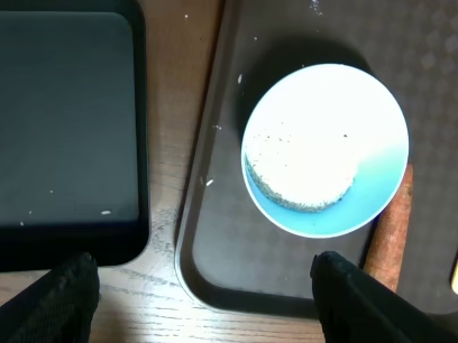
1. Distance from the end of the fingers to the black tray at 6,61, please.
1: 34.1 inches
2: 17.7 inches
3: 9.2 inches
3
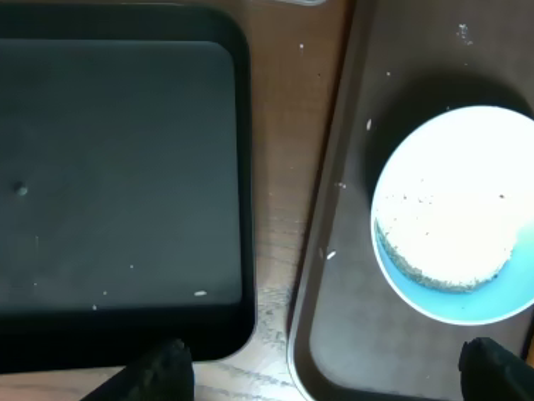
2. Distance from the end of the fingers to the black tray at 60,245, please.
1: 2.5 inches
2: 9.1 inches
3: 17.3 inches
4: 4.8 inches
2
